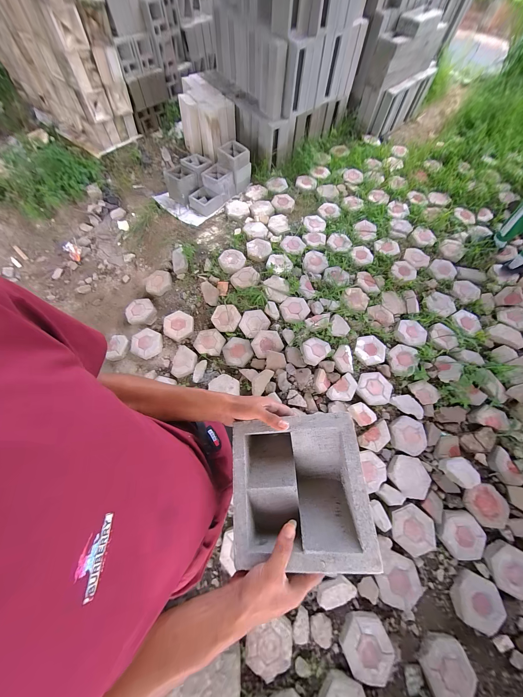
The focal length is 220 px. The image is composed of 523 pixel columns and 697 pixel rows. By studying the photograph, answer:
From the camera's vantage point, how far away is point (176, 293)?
170.1cm

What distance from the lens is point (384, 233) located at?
196.5cm

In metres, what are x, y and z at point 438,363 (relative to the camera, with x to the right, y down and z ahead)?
(1.155, 0.095, 1.465)

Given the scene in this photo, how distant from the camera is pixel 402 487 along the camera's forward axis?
46.89 inches

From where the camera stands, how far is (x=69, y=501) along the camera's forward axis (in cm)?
15.3

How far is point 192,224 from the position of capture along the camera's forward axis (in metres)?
1.96

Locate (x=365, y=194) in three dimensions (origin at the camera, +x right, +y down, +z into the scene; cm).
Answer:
(100.0, -147.3, 214.3)

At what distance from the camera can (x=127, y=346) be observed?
1.56 meters

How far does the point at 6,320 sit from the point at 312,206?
2.50m

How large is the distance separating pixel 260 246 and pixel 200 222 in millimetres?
614

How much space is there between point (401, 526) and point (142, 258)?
2.44m

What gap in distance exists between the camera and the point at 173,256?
1.76m

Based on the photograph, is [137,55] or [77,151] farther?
[77,151]

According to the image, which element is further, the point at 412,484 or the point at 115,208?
the point at 115,208

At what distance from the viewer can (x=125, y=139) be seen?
1.98 meters

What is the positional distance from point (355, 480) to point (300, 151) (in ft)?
9.45

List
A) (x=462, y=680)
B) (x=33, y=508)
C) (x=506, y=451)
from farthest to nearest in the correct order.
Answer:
(x=506, y=451)
(x=462, y=680)
(x=33, y=508)

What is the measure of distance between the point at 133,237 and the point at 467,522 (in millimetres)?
2891

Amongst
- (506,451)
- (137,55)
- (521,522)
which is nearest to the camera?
(521,522)

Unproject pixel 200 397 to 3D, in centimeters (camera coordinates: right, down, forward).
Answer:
(-10.8, 8.7, 39.6)

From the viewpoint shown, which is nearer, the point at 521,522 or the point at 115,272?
the point at 521,522

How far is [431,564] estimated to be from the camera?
3.666ft

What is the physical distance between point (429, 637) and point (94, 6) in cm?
369.3
